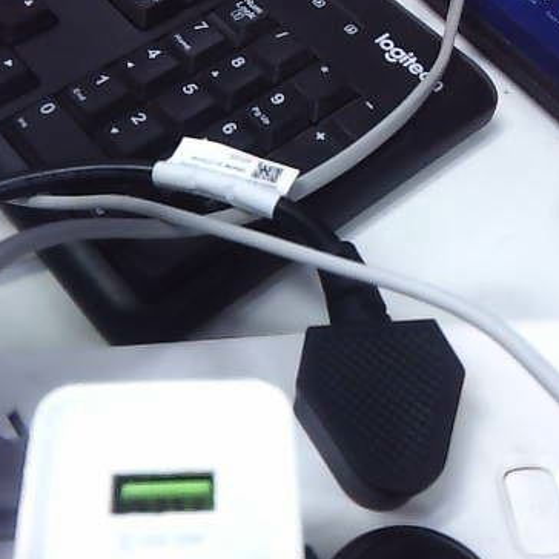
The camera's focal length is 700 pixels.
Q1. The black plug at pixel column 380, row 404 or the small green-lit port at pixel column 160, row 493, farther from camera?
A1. The black plug.

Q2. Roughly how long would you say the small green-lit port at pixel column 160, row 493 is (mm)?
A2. 12 mm.

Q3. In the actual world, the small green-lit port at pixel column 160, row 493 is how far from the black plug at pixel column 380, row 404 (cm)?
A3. 6.8 cm.

